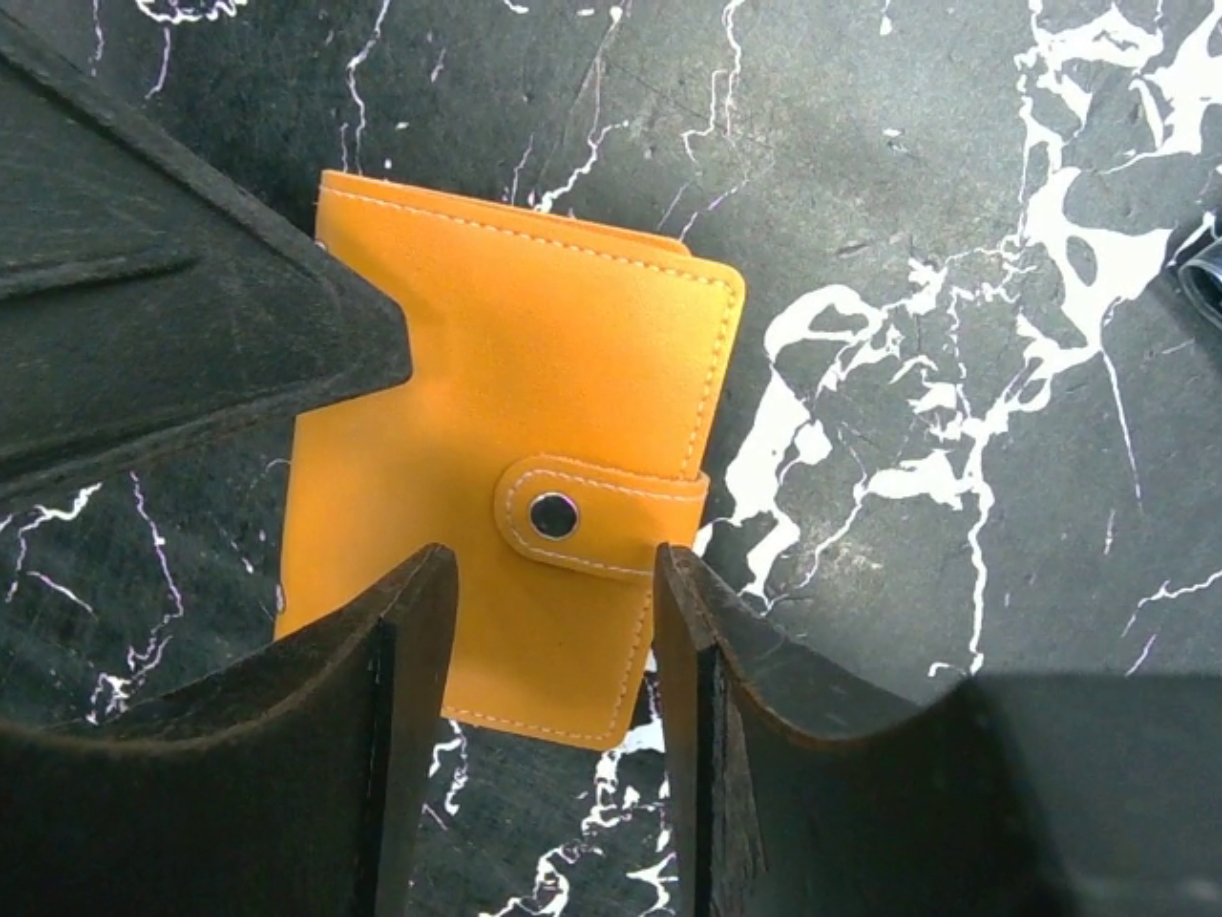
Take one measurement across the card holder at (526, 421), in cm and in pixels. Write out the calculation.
Actual size ≈ 10.3 cm
Edge pixels: (443, 710), (538, 213)
Size in pixels = √((538 − 443)² + (710 − 213)²) = 506 px
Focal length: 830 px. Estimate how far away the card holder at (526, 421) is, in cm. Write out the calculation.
Depth = focal length × actual size / size in pixels = 830 × 10.3 / 506 = 16.9 cm
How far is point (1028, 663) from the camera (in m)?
0.176
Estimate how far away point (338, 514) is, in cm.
16.6
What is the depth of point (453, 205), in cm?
14.8
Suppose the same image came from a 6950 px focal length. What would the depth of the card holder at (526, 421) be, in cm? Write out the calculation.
Depth = focal length × actual size / size in pixels = 6950 × 10.3 / 506 = 141.5 cm
